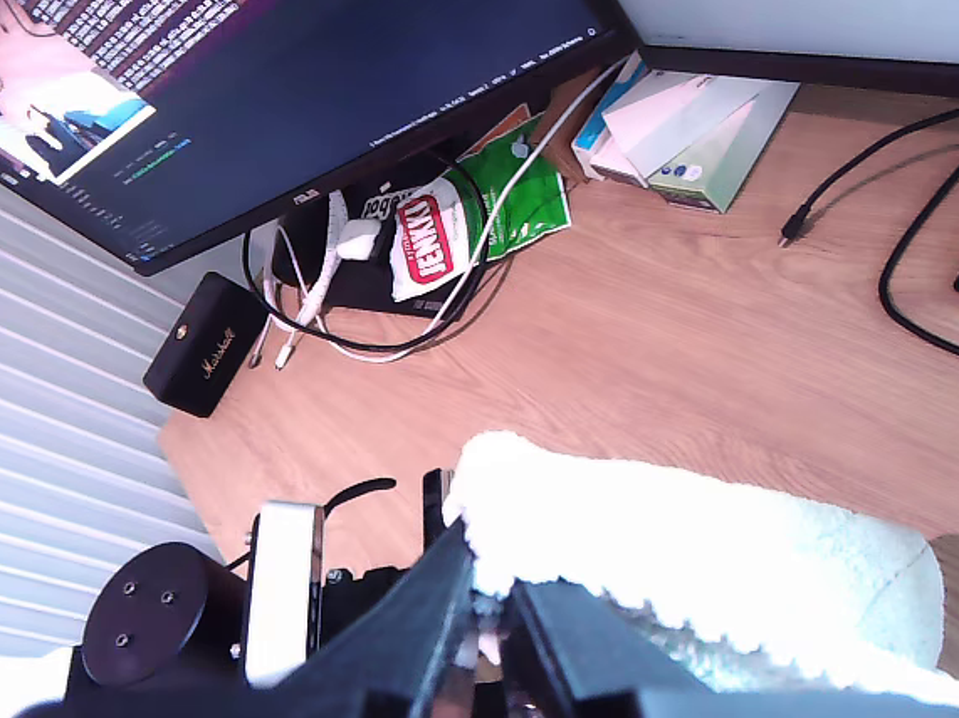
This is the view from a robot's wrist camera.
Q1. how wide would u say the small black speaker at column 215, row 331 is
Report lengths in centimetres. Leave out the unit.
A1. 8.8

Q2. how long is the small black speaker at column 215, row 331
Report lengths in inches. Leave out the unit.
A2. 6.2

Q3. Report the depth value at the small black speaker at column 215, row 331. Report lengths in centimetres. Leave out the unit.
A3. 87.2

